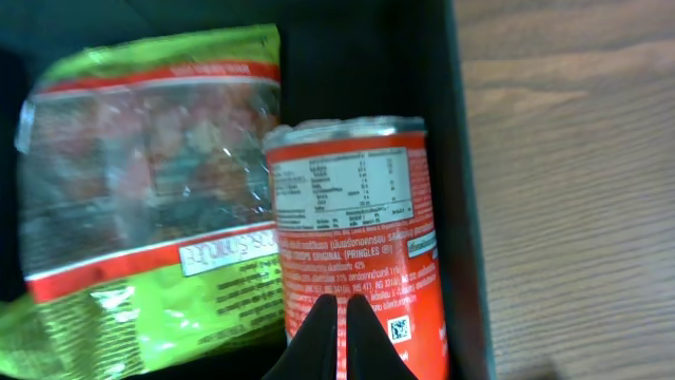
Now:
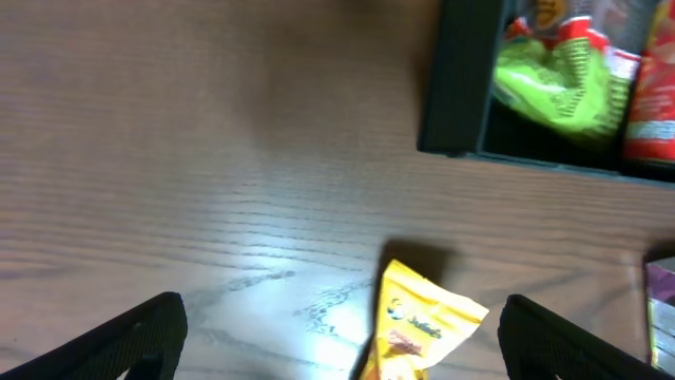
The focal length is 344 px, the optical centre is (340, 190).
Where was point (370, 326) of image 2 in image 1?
out of view
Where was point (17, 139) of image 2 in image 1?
out of view
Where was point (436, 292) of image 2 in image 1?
out of view
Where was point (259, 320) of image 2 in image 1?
out of view
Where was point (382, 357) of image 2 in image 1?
out of view
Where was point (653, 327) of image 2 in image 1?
out of view
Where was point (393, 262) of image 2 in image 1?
out of view
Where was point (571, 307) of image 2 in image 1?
out of view
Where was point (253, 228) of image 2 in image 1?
out of view
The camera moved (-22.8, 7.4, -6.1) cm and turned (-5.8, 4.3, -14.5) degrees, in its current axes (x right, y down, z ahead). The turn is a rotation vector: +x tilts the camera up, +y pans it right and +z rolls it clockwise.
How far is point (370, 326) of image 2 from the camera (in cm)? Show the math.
In image 1: out of view, so can't triangulate
Estimated depth ≈ 25.2 cm
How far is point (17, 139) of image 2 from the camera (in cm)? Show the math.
In image 1: out of view, so can't triangulate
Estimated depth ≈ 21.4 cm
